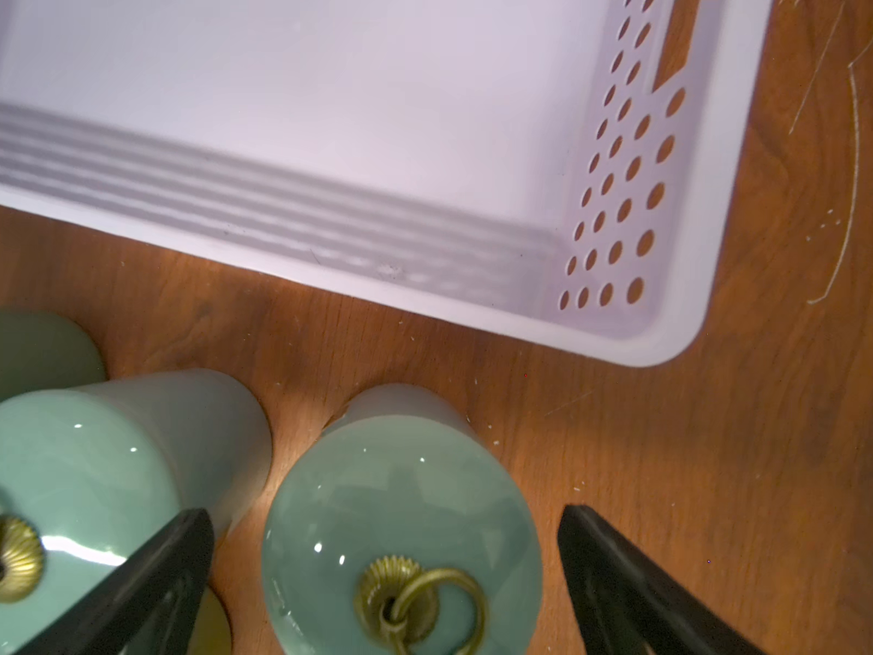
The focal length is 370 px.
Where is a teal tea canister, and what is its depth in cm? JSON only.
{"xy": [402, 565], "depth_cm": 8.9}
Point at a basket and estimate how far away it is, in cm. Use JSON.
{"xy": [450, 160], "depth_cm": 18.5}
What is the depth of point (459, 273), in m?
0.184
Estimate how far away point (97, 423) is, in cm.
10.5
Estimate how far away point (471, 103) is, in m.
0.186
